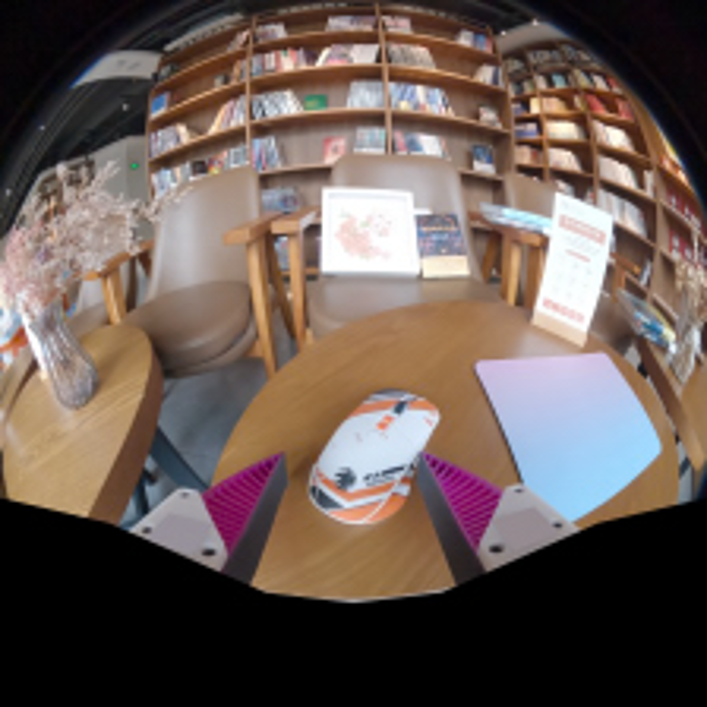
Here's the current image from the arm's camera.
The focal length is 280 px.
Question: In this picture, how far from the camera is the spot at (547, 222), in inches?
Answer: 20.8 inches

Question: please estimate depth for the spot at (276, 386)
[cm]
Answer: 27.7 centimetres

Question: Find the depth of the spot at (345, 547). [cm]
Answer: 14.9 centimetres

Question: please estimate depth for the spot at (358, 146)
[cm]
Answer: 130.3 centimetres

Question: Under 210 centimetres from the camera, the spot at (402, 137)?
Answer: yes

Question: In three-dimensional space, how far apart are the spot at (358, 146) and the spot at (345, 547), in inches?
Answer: 69.9 inches

